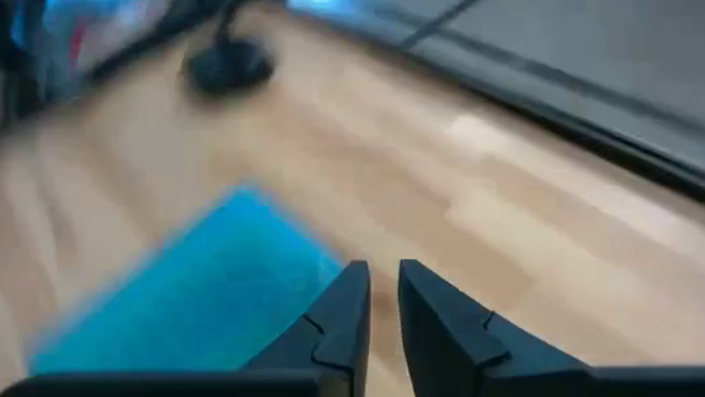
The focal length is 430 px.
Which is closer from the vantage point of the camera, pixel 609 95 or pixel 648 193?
pixel 648 193

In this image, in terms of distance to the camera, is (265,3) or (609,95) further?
(265,3)

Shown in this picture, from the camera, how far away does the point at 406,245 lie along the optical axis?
14.43 inches

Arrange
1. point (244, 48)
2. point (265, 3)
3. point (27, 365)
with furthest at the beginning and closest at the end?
1. point (265, 3)
2. point (244, 48)
3. point (27, 365)

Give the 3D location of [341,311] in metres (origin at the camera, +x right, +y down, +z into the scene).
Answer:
(-0.002, 0.020, 0.076)

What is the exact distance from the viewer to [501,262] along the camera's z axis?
0.344 metres

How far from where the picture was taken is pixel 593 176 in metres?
0.384

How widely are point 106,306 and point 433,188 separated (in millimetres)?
291

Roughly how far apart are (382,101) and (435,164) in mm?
112

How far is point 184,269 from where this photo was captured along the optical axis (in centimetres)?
34.4

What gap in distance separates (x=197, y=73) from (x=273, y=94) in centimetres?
10.8

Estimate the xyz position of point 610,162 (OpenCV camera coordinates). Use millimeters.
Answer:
(235, -33, 391)

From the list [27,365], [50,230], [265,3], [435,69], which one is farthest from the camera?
[265,3]

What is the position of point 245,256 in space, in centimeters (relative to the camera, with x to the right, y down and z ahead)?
(-8.6, 4.6, 34.5)

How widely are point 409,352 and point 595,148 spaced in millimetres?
385

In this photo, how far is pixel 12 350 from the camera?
35.7 centimetres

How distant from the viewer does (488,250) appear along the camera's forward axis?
35.2 cm

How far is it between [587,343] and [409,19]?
455 millimetres

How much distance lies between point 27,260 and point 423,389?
18.54 inches

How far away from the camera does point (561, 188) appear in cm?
38.1

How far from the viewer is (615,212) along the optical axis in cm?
35.8

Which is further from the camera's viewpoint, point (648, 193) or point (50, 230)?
point (50, 230)

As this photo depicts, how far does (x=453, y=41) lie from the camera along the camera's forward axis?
0.538 meters
